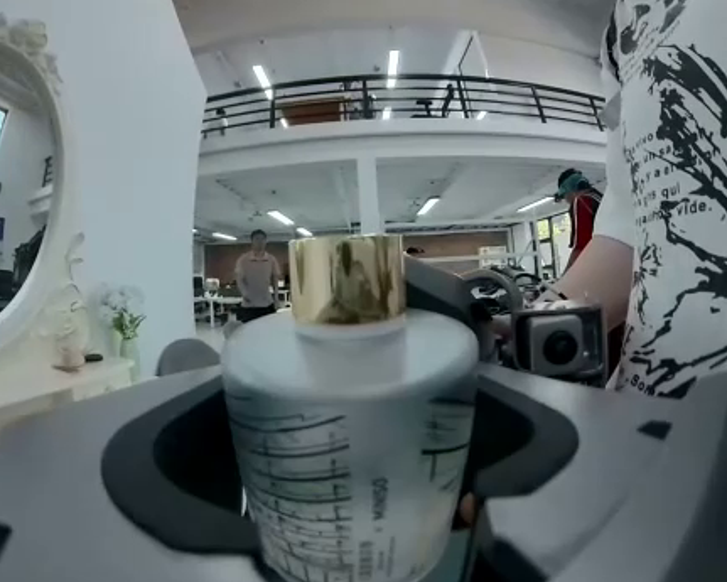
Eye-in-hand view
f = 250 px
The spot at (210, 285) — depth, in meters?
5.784 m
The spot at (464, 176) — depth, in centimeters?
336.1 cm
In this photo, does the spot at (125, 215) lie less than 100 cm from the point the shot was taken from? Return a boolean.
true
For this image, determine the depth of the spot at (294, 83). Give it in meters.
2.663 m
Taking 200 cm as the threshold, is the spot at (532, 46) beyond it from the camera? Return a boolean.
true
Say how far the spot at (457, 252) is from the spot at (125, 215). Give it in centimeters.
577.7 cm
